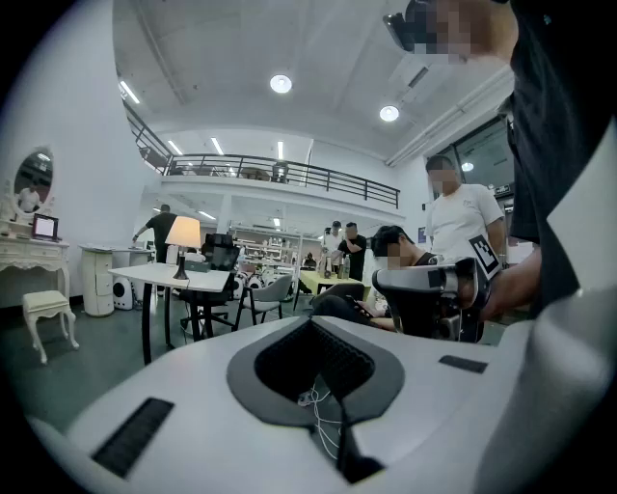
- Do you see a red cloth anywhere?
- Nope.
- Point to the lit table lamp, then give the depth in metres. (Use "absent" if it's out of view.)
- (183, 237), 0.7 metres
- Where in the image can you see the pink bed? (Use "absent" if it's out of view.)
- absent
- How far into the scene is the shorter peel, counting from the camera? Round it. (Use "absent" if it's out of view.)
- absent
